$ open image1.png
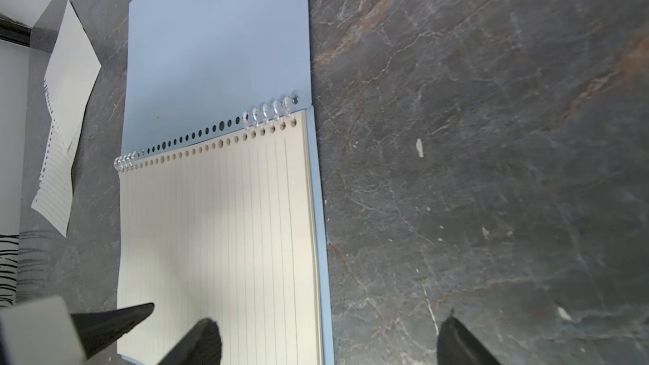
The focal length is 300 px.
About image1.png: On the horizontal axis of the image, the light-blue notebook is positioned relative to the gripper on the left.
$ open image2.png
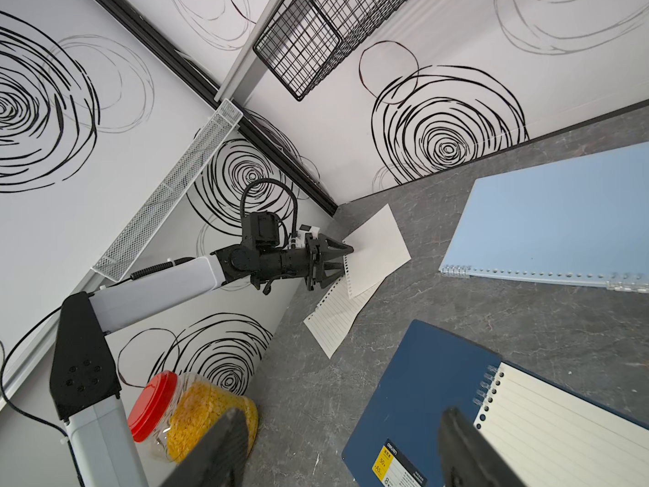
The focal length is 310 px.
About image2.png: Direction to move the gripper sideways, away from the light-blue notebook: left.
